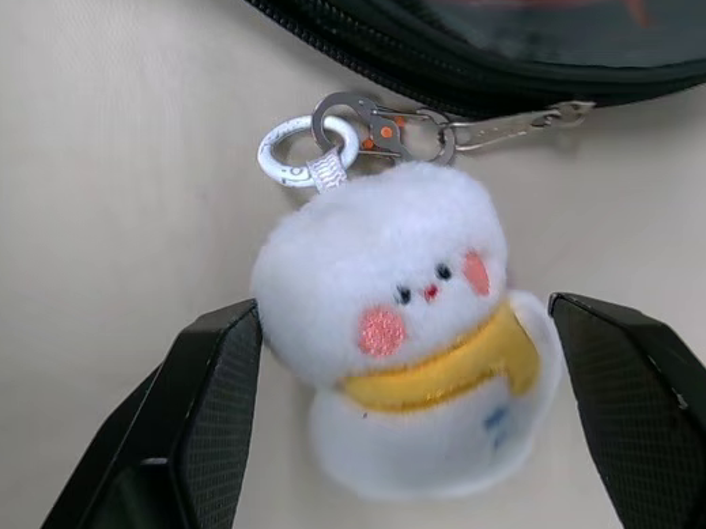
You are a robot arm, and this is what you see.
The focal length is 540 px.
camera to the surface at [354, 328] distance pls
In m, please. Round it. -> roughly 0.09 m
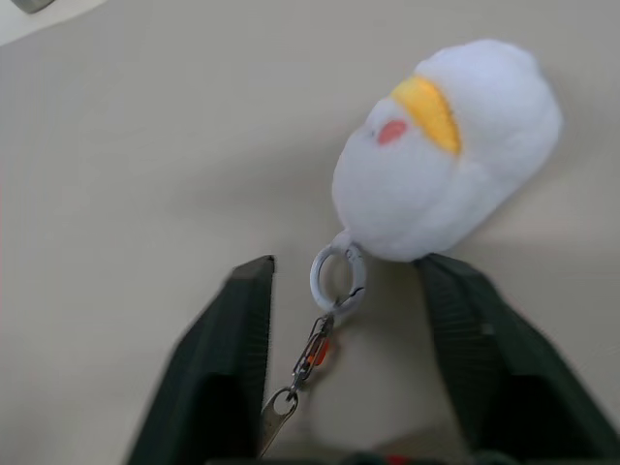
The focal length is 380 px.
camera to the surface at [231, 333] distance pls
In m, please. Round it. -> roughly 0.07 m
